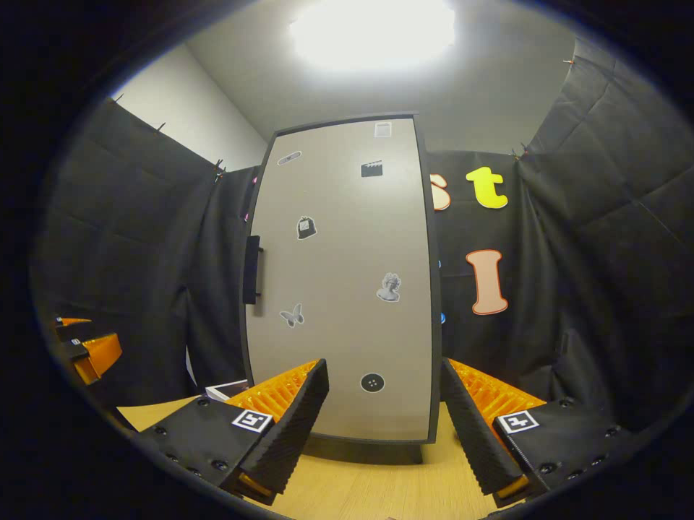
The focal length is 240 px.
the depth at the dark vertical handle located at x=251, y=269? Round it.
40 centimetres
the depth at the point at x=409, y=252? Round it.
36 centimetres
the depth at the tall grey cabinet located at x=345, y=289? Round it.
37 centimetres
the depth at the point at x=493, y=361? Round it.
70 centimetres
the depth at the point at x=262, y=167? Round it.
48 centimetres
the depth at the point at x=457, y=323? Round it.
82 centimetres
